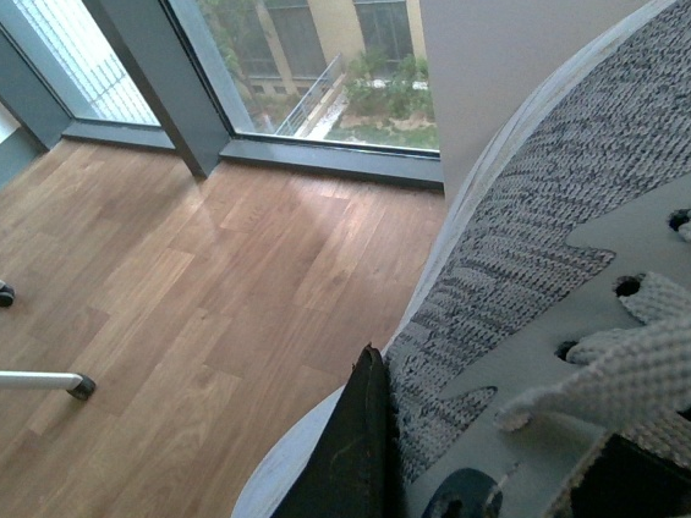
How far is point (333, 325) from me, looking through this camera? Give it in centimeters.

~96.7 centimeters

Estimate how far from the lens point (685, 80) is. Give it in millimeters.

~92 millimeters

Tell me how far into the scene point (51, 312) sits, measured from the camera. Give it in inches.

~48.6 inches

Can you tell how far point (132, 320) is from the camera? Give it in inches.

~44.6 inches

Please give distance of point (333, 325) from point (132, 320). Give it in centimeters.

~50.3 centimeters

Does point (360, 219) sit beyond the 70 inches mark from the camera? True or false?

False

